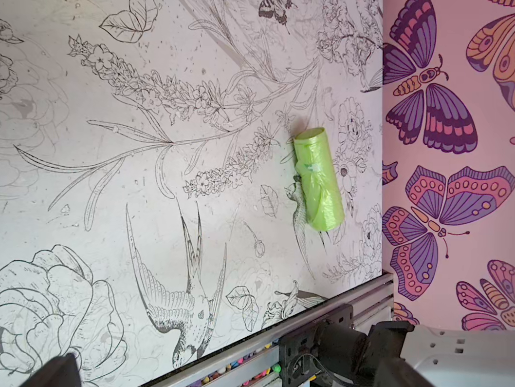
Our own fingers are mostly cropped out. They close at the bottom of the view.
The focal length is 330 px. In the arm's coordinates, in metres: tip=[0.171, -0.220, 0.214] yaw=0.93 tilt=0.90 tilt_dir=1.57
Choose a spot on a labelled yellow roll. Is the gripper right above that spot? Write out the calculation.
Labelled yellow roll: at (312, 146)
Where the gripper would land: (30, 271)
Gap right in the image: about 0.317 m
Gap up in the image: about 0.113 m
Image right, in the arm's axes = (cos(yaw), sin(yaw)) = (cos(0.93), sin(0.93)) = (0.598, 0.802)
Image up, in the arm's axes = (-sin(yaw), cos(yaw)) = (-0.802, 0.598)
Move = gap right * image right + gap up * image up = 0.317 * (0.598, 0.802) + 0.113 * (-0.802, 0.598) = (0.099, 0.322) m
Goal = tip + move = (0.171, -0.220) + (0.099, 0.322) = (0.270, 0.102) m
Distance to move = sqrt(0.099^2 + 0.322^2) = 0.337 m
Lined up (within 0.02 m)? 0.337 >= 0.02, so no
